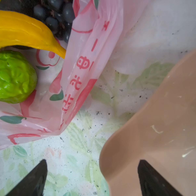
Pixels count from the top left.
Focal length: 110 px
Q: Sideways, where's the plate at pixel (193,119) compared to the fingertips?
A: Right: 10.4 centimeters.
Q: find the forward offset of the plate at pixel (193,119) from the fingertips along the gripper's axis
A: 3.0 centimeters.
